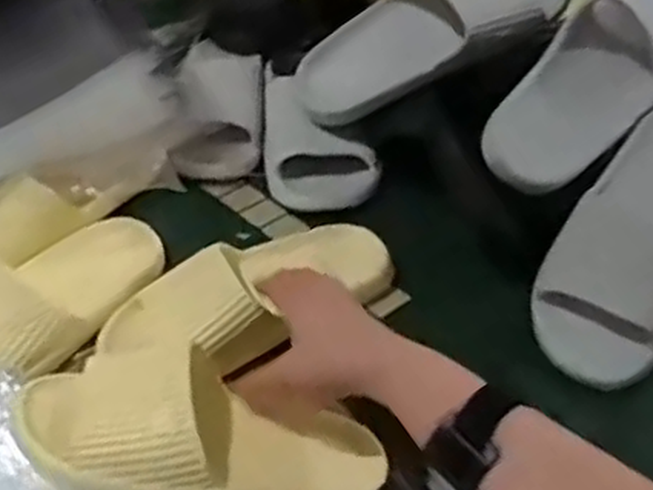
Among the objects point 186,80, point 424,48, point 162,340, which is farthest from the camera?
point 186,80

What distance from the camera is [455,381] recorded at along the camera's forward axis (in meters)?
0.530

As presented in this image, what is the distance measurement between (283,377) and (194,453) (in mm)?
81

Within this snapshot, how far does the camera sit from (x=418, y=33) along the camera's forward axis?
0.842m

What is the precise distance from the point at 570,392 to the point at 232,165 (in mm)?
383

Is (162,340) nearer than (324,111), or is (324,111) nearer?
(162,340)

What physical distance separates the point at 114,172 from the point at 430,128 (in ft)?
0.954

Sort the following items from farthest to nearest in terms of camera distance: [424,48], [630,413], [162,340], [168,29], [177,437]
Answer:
[168,29], [424,48], [630,413], [162,340], [177,437]

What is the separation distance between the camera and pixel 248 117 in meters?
0.902

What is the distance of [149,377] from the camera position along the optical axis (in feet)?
1.901

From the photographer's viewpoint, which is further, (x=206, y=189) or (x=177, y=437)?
(x=206, y=189)

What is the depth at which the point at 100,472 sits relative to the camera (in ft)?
1.765

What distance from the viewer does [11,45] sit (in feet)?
3.414

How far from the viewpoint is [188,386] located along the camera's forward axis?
56.8cm

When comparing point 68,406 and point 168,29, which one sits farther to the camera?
point 168,29

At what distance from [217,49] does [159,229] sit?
35.0 cm

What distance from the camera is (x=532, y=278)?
737 mm

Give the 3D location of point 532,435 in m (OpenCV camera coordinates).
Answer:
(0.112, 0.104, 0.486)

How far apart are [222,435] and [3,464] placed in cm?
14.6

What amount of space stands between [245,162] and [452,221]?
23.7cm

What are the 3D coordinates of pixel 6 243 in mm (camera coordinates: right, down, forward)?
(-279, -1, 735)

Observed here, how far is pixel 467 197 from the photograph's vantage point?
75.2 centimetres

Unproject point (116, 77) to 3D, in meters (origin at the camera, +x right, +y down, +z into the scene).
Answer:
(-0.206, -0.164, 0.826)
